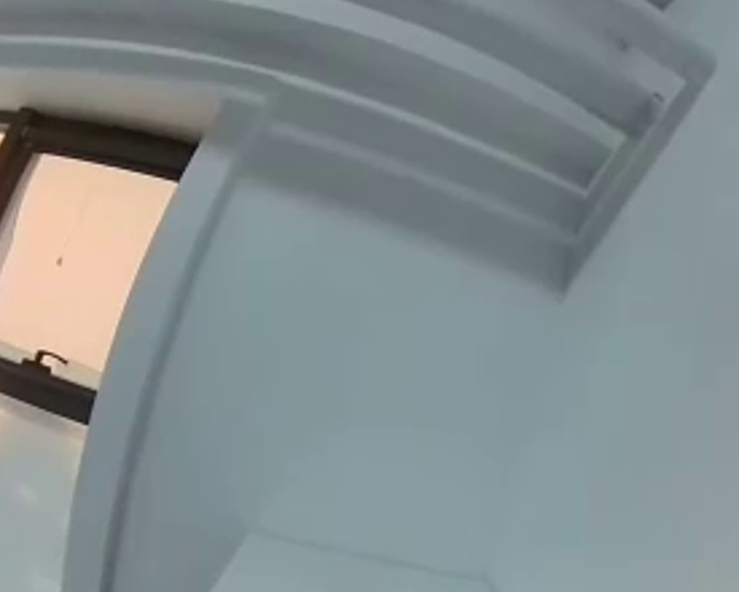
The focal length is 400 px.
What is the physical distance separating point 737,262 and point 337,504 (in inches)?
36.46

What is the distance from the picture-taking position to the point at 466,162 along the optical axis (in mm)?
1142

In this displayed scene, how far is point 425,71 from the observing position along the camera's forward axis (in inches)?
43.74

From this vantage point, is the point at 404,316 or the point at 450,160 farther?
the point at 450,160

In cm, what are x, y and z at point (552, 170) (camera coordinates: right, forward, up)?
(52.2, 116.6, 39.6)

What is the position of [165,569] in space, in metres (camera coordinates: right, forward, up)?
(-0.514, 0.786, -0.594)

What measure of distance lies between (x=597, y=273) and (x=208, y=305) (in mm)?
936

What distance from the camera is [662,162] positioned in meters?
0.803

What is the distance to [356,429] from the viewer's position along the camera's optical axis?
90.8cm

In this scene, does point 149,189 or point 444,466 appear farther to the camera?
point 149,189

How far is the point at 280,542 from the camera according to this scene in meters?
0.789

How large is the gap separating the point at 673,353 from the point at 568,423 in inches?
11.89

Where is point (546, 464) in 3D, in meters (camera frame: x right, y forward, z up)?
(0.395, 0.793, -0.365)

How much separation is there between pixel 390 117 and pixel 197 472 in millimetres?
1037

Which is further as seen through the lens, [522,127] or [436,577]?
[522,127]

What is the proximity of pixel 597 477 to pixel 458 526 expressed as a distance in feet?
1.301

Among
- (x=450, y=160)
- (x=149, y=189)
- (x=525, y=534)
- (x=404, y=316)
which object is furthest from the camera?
(x=149, y=189)

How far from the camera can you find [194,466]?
86.5cm

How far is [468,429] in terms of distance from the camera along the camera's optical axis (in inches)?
36.35

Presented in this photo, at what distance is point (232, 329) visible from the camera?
0.964 metres

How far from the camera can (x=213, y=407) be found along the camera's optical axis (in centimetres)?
90.8

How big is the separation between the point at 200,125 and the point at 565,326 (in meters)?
1.213

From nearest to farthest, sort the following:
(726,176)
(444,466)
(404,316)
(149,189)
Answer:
(726,176), (444,466), (404,316), (149,189)
